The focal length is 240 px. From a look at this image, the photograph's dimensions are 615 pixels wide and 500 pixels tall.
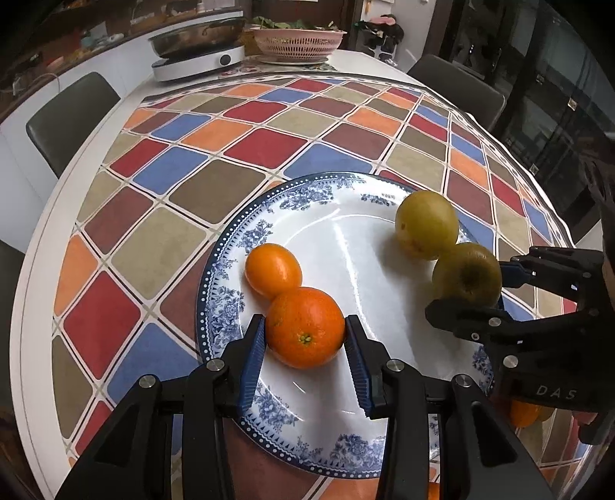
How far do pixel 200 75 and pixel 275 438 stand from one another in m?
0.657

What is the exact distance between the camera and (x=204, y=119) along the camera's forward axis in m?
0.261

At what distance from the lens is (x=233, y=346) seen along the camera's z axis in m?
0.090

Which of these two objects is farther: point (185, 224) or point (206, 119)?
point (206, 119)

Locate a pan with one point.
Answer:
(198, 46)

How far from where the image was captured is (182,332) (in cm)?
12.9

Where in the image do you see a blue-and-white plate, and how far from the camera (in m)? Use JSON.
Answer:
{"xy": [238, 239], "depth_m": 0.152}

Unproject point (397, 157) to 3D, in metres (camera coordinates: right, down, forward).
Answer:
(0.106, -0.119, 0.237)

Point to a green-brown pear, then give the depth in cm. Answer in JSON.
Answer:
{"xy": [466, 274], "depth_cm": 11.1}

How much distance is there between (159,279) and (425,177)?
10.61 inches

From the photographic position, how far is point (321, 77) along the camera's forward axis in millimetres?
386

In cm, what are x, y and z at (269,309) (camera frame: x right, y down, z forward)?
(-1.7, 2.3, 11.1)

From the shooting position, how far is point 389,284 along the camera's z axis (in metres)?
0.153

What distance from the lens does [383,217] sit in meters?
0.179

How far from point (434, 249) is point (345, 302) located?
0.067m

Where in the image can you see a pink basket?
(298, 42)

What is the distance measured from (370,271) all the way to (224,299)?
0.096m

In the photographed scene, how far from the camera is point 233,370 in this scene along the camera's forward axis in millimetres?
75

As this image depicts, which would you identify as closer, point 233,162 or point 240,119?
point 233,162

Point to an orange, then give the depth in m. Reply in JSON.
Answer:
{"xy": [305, 327], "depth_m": 0.099}

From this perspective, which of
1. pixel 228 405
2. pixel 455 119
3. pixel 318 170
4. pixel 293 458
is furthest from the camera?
pixel 455 119

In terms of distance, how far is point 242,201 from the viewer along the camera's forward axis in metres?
0.185
